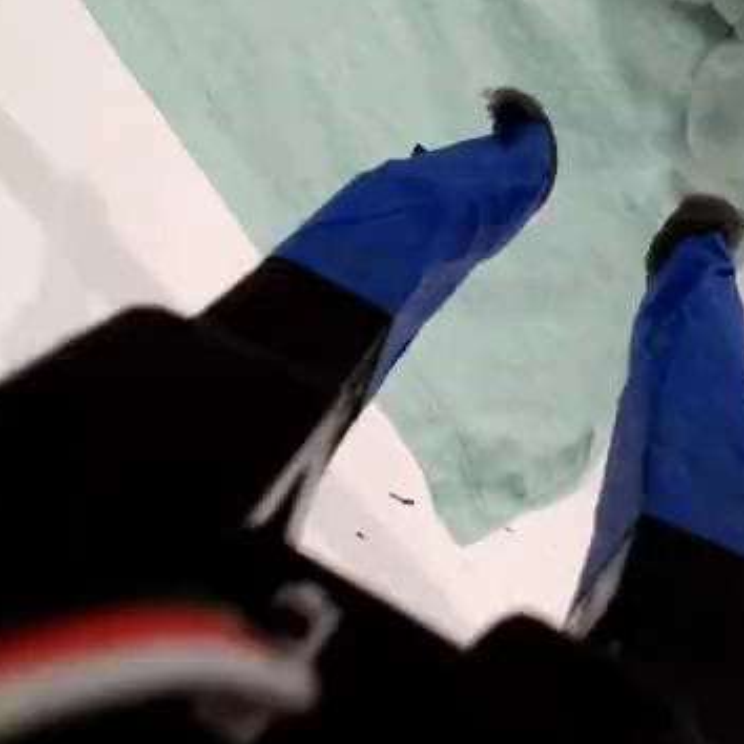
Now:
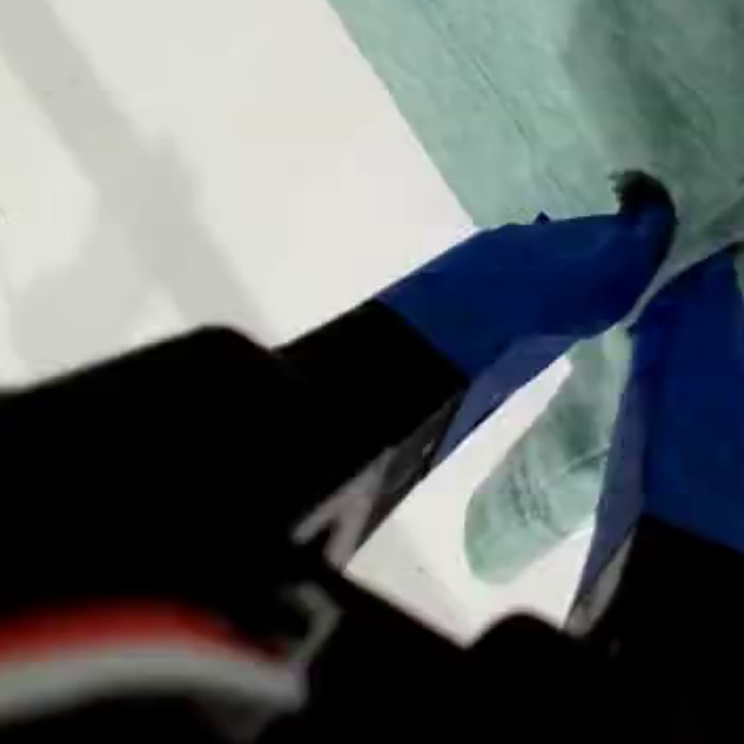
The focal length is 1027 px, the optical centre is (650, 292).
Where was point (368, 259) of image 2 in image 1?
[213, 190]
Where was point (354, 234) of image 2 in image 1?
[200, 174]
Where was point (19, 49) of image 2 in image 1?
out of view
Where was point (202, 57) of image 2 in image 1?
[87, 80]
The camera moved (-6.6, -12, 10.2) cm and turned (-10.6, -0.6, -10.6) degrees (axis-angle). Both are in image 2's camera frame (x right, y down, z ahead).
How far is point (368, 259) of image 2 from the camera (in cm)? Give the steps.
Match in image 1: (213, 190)
Lens distortion: small
Corrected for the turn = (213, 190) rotated by (10.6, 0.6, 10.6) degrees = (252, -88)
Shift in y = -88 - 259 = -347 px
Pixels from centre = -88 - 292 = -380 px
Depth = (focal length * move down - pixels from centre * move ahead) / shift = (1027 * (-12) - (-380) * 10.2) / (-347) = (-12324 - (-3876)) / (-347) = -8448 / (-347) = 24.3 cm
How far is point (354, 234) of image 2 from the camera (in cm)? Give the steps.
Match in image 1: (200, 174)
Lens distortion: small
Corrected for the turn = (200, 174) rotated by (10.6, 0.6, 10.6) degrees = (240, -108)
Shift in y = -108 - 234 = -342 px
Pixels from centre = -108 - 292 = -400 px
Depth = (focal length * move down - pixels from centre * move ahead) / shift = (1027 * (-12) - (-400) * 10.2) / (-342) = (-12324 - (-4080)) / (-342) = -8244 / (-342) = 24.1 cm
